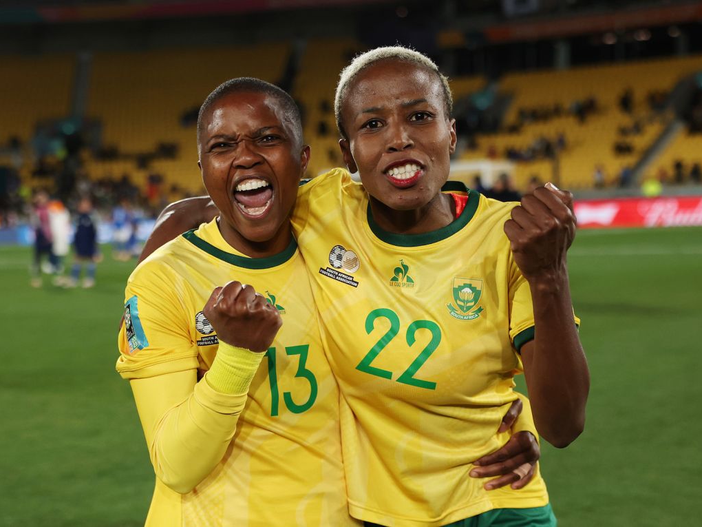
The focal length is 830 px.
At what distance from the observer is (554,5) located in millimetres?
39134

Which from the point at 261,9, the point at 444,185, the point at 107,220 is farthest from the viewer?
the point at 261,9

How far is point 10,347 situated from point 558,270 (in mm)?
8760

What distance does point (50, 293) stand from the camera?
15.3 m

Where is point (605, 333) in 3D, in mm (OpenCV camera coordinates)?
(2859, 779, 9324)

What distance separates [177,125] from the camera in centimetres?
4128

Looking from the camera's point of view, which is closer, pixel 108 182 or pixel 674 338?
pixel 674 338

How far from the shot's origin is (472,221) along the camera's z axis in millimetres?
2447

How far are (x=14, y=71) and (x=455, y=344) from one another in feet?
151

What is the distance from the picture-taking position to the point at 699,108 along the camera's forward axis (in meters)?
33.2

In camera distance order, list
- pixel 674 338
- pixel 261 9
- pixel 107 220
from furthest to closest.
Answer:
pixel 261 9, pixel 107 220, pixel 674 338

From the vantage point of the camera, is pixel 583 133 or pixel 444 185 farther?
pixel 583 133

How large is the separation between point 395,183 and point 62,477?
3.62m

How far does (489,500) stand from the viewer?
7.78ft

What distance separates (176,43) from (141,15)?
16.4 ft

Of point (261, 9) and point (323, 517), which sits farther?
point (261, 9)

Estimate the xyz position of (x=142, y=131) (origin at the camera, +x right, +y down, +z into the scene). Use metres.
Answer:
(-10.33, -6.50, 41.02)

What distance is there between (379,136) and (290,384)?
0.75m

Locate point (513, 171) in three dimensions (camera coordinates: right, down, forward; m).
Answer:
(6.47, -3.66, 33.03)

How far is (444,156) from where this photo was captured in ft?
8.02

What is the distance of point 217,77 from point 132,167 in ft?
22.3

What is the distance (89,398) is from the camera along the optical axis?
22.8 feet

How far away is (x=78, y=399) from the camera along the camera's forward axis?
6952 millimetres
